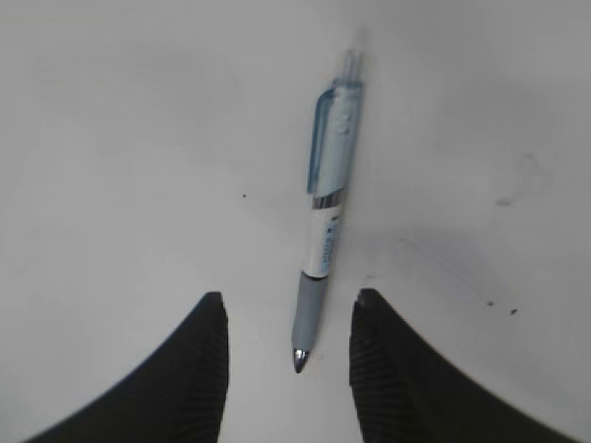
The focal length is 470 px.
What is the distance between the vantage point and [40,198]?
23.6 centimetres

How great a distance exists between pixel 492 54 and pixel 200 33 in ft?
0.364

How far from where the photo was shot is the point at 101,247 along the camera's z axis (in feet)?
0.786

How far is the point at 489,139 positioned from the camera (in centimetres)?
18.0

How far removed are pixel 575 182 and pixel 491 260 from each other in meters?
0.043

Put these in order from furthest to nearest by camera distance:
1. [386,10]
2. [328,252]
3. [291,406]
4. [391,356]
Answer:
1. [291,406]
2. [328,252]
3. [386,10]
4. [391,356]

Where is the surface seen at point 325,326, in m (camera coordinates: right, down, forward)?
(0.014, 0.050, 0.227)

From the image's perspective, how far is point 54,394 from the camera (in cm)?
29.0

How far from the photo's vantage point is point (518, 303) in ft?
0.664

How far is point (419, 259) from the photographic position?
0.204 metres

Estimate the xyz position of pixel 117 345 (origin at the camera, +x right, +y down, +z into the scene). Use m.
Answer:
(-0.097, 0.068, 0.263)

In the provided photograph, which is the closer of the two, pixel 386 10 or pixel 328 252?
pixel 386 10

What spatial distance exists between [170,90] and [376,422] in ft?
0.514

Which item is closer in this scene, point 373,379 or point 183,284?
point 373,379

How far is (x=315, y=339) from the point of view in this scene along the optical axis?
23.1 centimetres

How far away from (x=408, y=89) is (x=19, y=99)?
0.173m

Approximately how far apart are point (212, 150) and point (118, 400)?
14.5 centimetres

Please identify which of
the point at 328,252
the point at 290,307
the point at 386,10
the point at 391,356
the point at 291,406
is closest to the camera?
the point at 391,356

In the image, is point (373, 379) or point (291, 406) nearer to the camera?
point (373, 379)

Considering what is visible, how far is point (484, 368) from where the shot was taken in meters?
0.218

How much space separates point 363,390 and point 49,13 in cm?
19.6

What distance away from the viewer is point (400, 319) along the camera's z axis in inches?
4.00

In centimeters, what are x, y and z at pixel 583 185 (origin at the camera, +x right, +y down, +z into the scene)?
(10.7, -1.3, 17.9)
